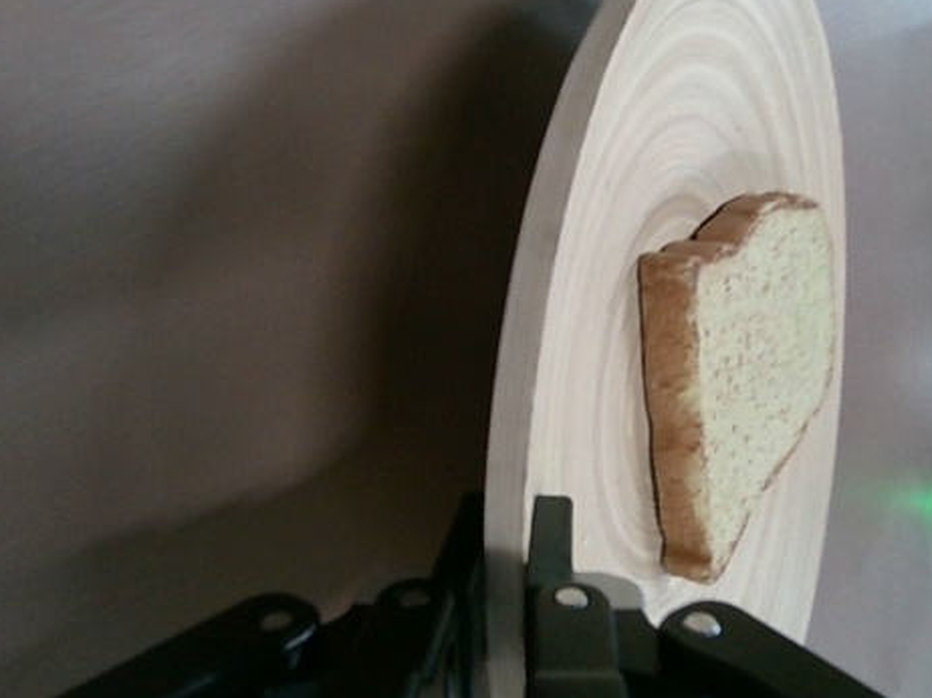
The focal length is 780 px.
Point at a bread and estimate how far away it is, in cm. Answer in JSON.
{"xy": [747, 368], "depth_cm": 26.9}
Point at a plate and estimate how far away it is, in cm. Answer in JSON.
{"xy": [686, 105], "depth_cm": 23.9}
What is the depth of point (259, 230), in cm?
16.6
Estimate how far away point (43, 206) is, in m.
0.132
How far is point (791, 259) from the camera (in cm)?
29.3
